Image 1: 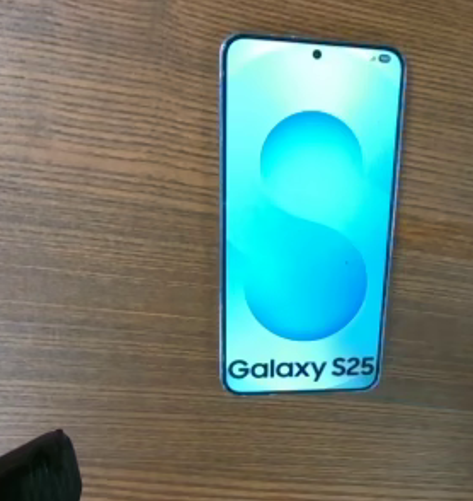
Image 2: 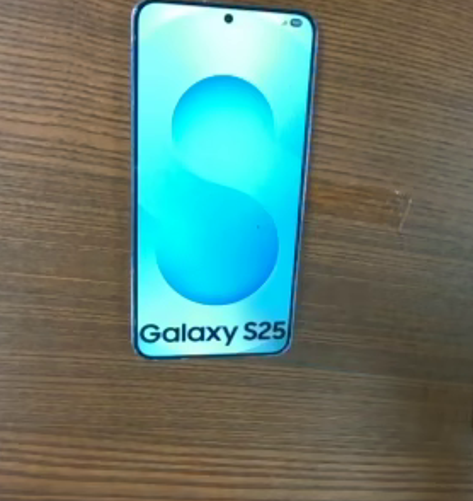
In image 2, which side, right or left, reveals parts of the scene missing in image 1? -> right
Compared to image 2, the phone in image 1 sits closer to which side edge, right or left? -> right
